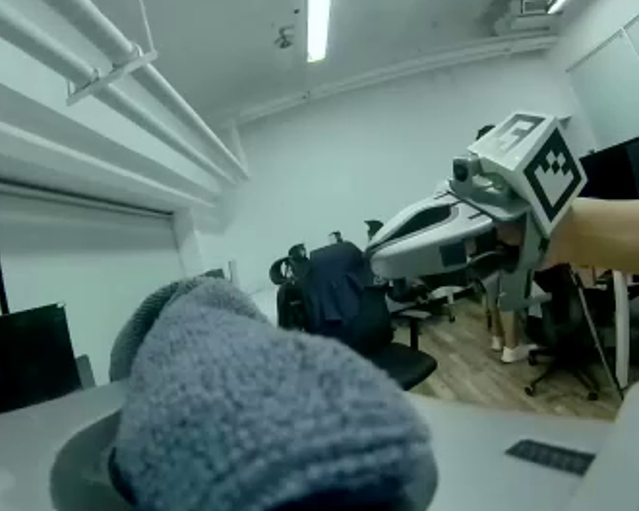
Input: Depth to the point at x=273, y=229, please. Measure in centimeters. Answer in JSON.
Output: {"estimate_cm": 329.1}
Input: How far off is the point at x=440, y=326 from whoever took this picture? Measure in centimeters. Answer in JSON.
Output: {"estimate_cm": 307.9}
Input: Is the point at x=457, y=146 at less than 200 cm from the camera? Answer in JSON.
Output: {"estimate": false}
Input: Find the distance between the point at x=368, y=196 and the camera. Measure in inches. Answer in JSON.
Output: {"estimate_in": 130.6}
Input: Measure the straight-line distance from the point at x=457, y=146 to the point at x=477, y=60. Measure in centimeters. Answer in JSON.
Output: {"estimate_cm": 135.5}
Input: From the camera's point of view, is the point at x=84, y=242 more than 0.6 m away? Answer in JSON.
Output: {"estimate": true}
